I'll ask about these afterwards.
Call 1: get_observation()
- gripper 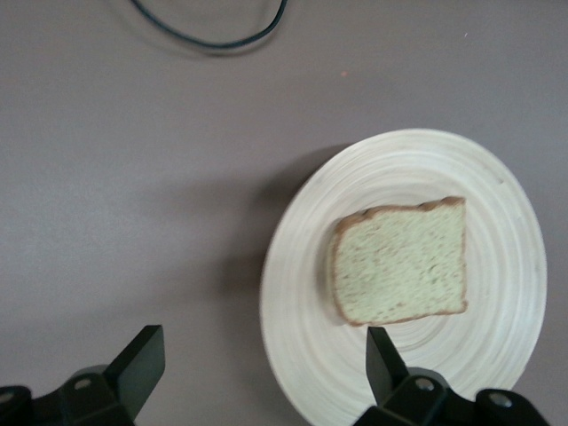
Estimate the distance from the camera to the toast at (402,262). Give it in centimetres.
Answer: 32.4
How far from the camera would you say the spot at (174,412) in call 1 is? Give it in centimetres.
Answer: 30.1
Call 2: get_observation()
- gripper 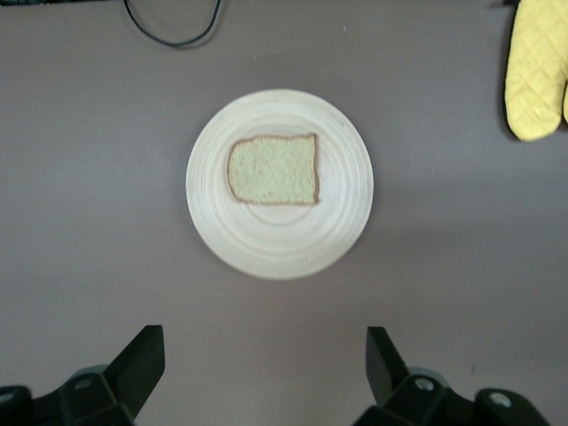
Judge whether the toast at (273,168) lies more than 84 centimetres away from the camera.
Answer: No
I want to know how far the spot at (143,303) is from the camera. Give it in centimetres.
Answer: 60.6
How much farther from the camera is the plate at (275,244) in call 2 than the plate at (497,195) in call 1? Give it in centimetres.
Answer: 24.2
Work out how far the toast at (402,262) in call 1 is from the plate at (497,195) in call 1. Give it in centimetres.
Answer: 12.6
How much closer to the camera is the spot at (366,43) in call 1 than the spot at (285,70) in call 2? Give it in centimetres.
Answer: 23.1
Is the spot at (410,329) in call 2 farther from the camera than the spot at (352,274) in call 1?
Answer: Yes
